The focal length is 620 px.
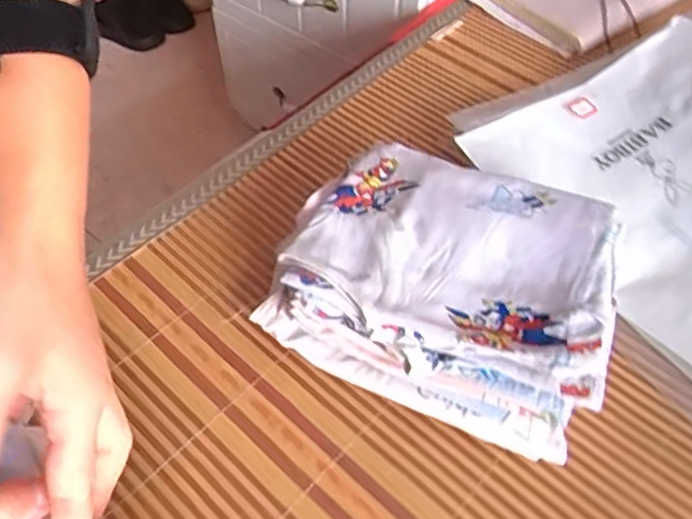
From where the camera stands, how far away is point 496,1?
2.396ft

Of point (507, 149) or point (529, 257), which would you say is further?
point (507, 149)

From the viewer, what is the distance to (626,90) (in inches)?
23.06

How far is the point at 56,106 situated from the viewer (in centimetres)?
22.9

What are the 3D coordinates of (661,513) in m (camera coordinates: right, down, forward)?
(0.196, 0.158, 0.386)

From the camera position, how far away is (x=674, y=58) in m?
0.572

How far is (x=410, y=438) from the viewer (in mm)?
415

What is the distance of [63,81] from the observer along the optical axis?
0.231 m

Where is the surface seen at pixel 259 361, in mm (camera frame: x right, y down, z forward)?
(-63, 74, 450)

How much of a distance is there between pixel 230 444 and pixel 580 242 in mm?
270

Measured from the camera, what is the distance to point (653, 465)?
404 mm

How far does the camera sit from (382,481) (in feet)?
1.304

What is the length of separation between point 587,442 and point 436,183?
205 mm

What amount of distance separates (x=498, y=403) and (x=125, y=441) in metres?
0.224

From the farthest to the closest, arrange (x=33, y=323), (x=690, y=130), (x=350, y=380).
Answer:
1. (x=690, y=130)
2. (x=350, y=380)
3. (x=33, y=323)

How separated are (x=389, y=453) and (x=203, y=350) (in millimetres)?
153

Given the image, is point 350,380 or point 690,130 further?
point 690,130

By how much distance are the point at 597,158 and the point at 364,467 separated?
34.3cm

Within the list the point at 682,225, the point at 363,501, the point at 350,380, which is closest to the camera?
the point at 363,501

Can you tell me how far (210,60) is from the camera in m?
1.319

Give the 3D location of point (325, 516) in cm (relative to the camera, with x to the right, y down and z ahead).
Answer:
(-1.3, 15.9, 38.4)

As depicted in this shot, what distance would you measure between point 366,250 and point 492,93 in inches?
11.34

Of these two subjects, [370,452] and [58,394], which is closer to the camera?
[58,394]
